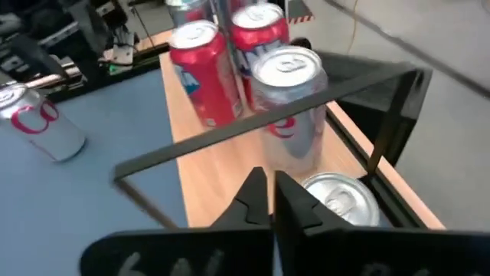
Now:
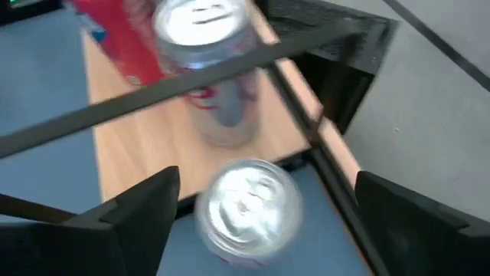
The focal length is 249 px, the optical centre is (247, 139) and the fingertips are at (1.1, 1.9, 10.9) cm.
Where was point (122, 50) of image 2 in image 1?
[207, 98]
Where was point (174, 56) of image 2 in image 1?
[268, 95]
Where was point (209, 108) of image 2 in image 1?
[286, 137]
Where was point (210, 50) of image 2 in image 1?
[294, 90]
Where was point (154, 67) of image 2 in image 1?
[229, 112]
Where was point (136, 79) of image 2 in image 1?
[213, 121]
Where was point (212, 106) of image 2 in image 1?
[289, 135]
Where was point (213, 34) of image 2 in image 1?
[296, 79]
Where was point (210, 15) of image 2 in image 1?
[293, 66]
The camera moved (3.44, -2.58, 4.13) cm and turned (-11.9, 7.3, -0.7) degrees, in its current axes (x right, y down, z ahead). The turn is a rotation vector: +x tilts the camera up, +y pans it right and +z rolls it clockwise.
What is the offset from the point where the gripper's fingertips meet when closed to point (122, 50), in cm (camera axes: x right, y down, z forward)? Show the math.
In image 1: (207, 98)
Lens distortion: small
Without the rotation = (207, 98) rotated by (11.9, -7.3, 0.7) degrees = (171, 39)
Disparity in x = 171 − 122 = 49 px
Pixels from centre = 171 − 247 = -76 px
Depth = (focal length × move right − pixels from centre × move ahead) / disparity = (249 × 3.44 − (-76) × 4.13) / 49 = (856.56 − (-313.88)) / 49 = 1170.44 / 49 = 23.9 cm
Right of the camera = (x − centre x) × depth / focal length = (122 − 247) × 23.9 / 249 = -12.0 cm
Down from the camera = (y − centre y) × depth / focal length = (50 − 139) × 23.9 / 249 = -8.5 cm
Offset = (right, down, depth) − fingertips = (-12.0, -8.5, 23.9) − (1.1, 1.9, 10.9) = (-13.1, -10.4, 13.0) cm
Would the fingertips close on that exact spot? no
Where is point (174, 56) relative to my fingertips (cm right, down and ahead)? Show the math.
In image 1: (268, 95)
Lens distortion: small
Without the rotation = (268, 95) rotated by (11.9, -7.3, 0.7) degrees = (237, 39)
Disparity in x = 237 − 174 = 63 px
Pixels from centre = 237 − 247 = -10 px
Depth = (focal length × move right − pixels from centre × move ahead) / disparity = (249 × 3.44 − (-10) × 4.13) / 63 = (856.56 − (-41.3)) / 63 = 897.86 / 63 = 14.3 cm
Right of the camera = (x − centre x) × depth / focal length = (174 − 247) × 14.3 / 249 = -4.2 cm
Down from the camera = (y − centre y) × depth / focal length = (56 − 139) × 14.3 / 249 = -4.8 cm
Offset = (right, down, depth) − fingertips = (-4.2, -4.8, 14.3) − (1.1, 1.9, 10.9) = (-5.3, -6.7, 3.4) cm
Would the fingertips close on that exact spot? no
